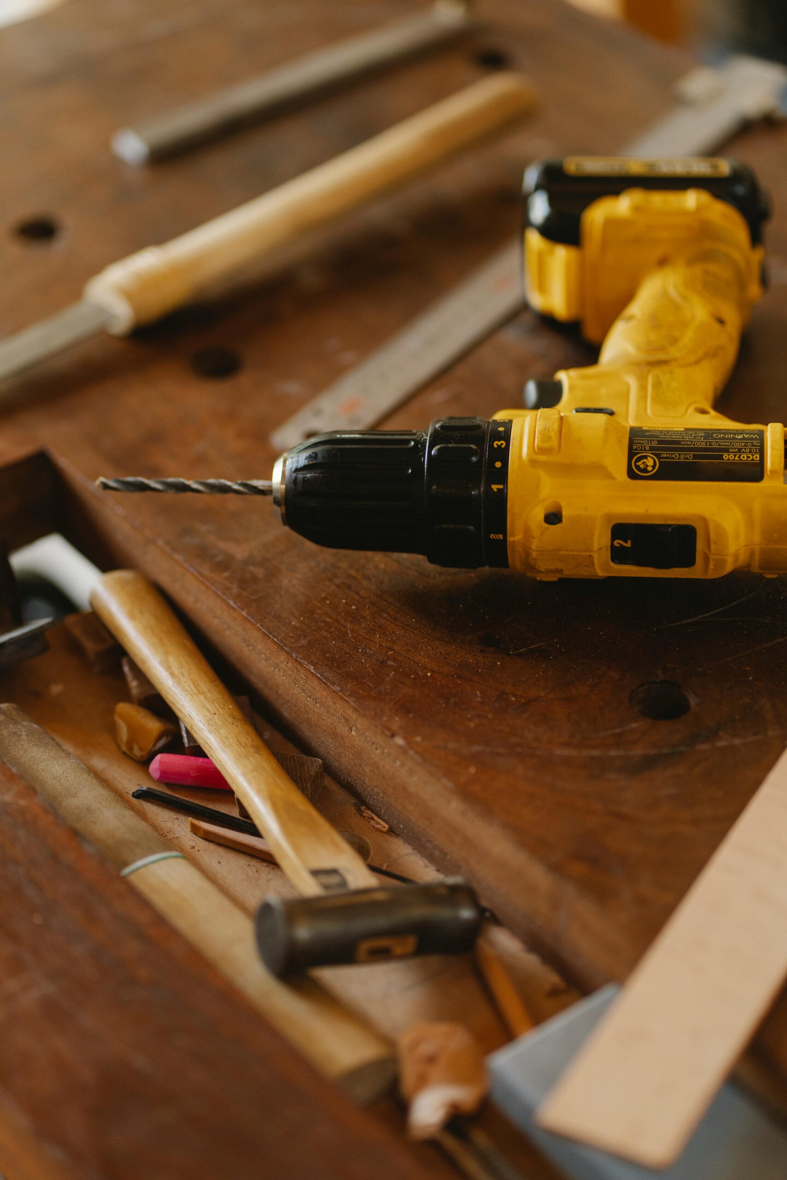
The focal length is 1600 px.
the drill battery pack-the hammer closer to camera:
the hammer
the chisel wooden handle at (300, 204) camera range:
73.9 centimeters
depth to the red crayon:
57.0 centimeters
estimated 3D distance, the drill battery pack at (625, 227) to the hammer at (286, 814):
28.1 centimeters
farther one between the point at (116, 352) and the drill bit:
the point at (116, 352)
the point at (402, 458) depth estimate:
55.0 centimeters
